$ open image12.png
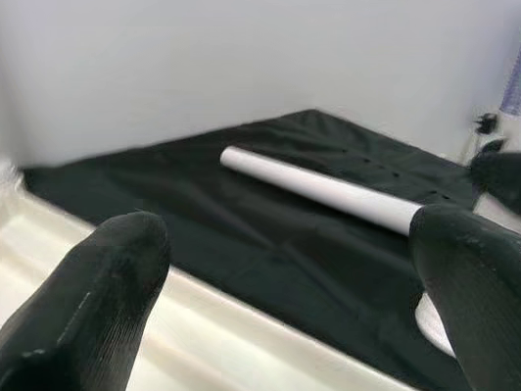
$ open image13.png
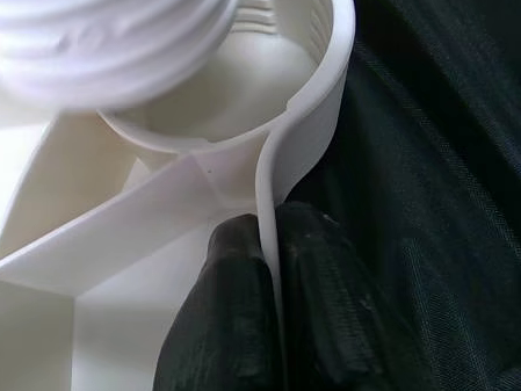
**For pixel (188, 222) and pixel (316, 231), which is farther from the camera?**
pixel (188, 222)

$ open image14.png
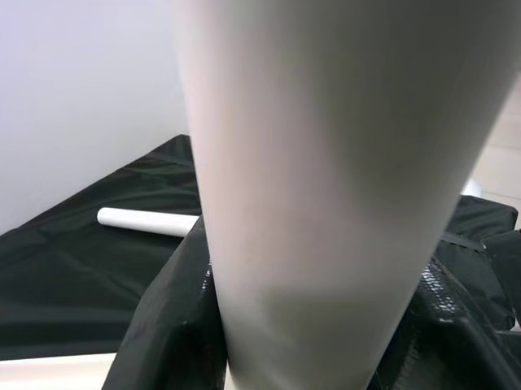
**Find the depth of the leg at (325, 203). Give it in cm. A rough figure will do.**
5cm

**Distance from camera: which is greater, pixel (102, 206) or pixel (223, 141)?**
pixel (102, 206)

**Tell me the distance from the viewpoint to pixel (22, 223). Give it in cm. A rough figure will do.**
46cm

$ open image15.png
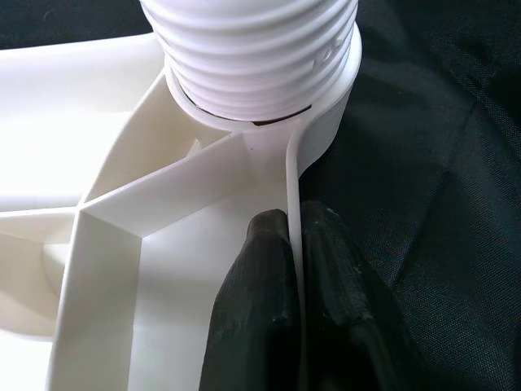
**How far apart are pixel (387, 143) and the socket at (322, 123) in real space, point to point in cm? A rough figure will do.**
4cm

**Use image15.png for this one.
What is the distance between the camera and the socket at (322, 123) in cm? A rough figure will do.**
10cm

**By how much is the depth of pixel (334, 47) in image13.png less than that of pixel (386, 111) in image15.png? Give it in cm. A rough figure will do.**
5cm

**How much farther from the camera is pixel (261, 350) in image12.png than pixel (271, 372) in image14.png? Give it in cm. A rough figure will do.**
22cm

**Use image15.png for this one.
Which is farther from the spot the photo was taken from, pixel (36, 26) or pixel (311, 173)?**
pixel (36, 26)

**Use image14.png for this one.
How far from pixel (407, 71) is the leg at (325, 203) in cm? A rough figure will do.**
2cm

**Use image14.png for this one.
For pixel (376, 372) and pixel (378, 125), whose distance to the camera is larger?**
pixel (376, 372)

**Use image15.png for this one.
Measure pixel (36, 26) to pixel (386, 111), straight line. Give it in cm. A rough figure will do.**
20cm

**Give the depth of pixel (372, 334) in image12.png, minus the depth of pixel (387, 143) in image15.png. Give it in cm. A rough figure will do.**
17cm

